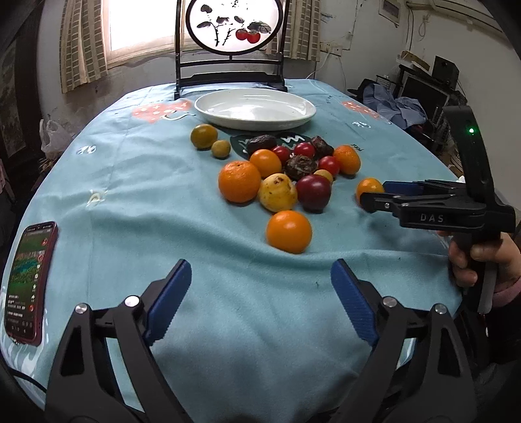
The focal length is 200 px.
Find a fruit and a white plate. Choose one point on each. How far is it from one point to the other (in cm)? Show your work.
Fruit: at (288, 229), depth ≈ 15.8 cm
White plate: at (250, 109), depth ≈ 41.8 cm
Difference in the image plane ≈ 24.4 cm
Depth difference = 41.8 - 15.8 = 26.0 cm
Distance = √(difference in the image plane² + depth difference²) = √(24.4² + 26.0²) = 35.7 cm
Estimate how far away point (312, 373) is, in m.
0.09
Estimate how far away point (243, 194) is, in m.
0.20
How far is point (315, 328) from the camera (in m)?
0.12
